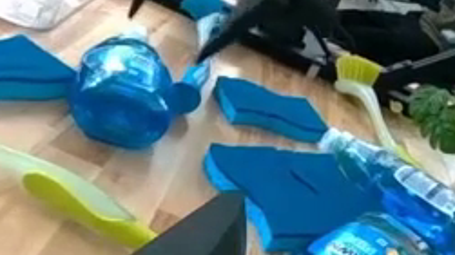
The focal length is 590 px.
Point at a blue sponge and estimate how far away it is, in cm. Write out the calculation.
Position in the image: (263, 109)
Edge pixels: (216, 96), (325, 124)
Size in pixels = √((325 − 216)² + (124 − 96)²) = 113 px
Real size ≈ 11.6 cm
Distance from the camera = focal length × real size / size in pixels = 590 × 11.6 / 113 = 60.6 cm
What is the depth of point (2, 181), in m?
0.342
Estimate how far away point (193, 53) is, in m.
0.645
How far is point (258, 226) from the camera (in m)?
0.408
